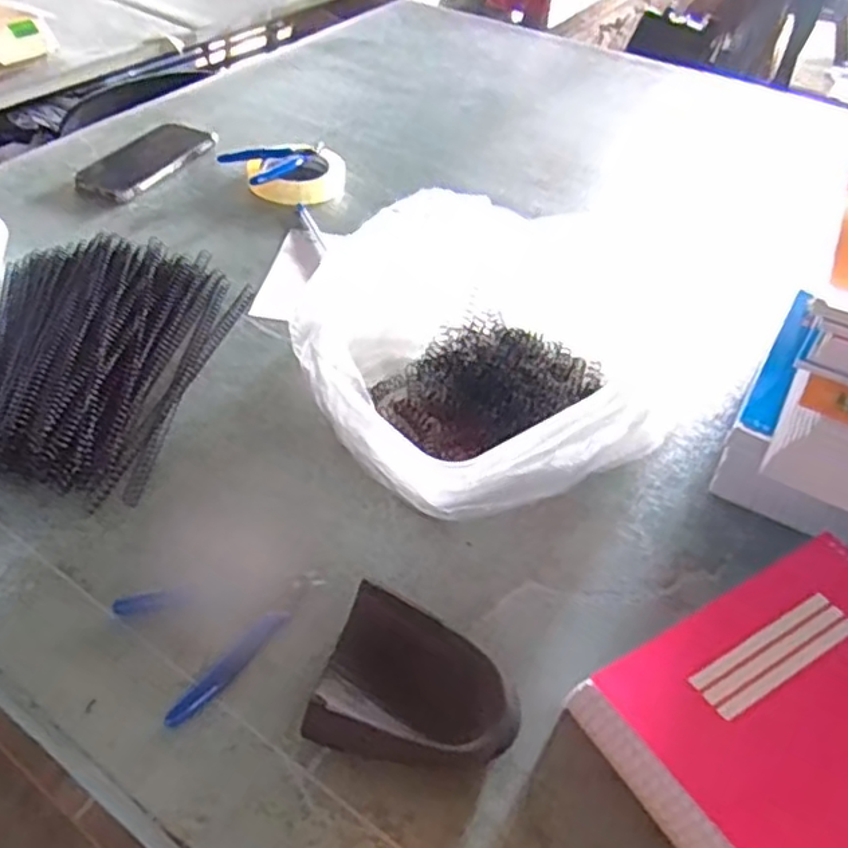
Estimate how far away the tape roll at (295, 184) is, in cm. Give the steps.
Edges: (248, 188), (347, 171)
True span ~ 11.2 cm
Span in pixels = sqrt((347 - 248)**2 + (188 - 171)**2) = 100 px
Focal length ~ 760 px
Distance = focal length * true span / span in pixels = 760 * 11.2 / 100 = 85.1 cm
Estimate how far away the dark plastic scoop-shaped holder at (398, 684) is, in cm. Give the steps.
Edges: (328, 657), (514, 739)
True span ~ 11.0 cm
Span in pixels = sqrt((514 - 328)**2 + (739 - 657)**2) = 203 px
Distance = focal length * true span / span in pixels = 760 * 11.0 / 203 = 41.2 cm
